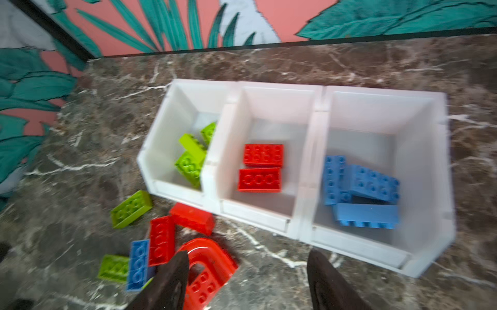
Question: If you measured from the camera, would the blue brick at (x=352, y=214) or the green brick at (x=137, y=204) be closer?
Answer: Checking the blue brick at (x=352, y=214) against the green brick at (x=137, y=204), the one with less depth is the blue brick.

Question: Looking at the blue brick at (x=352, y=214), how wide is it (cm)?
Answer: Side to side, the width of the blue brick at (x=352, y=214) is about 2.5cm.

